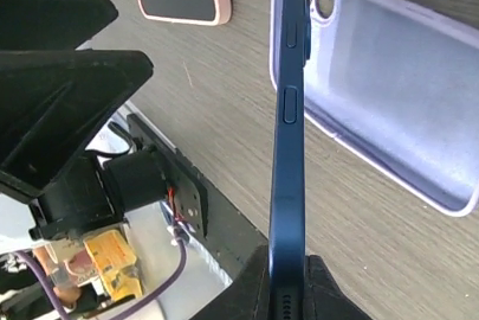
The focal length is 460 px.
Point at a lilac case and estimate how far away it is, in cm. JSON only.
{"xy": [426, 95], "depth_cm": 20.4}
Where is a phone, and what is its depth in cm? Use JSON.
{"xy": [289, 190], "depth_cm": 11.6}
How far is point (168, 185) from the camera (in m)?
0.526
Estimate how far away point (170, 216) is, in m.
0.595
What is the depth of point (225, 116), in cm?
37.8
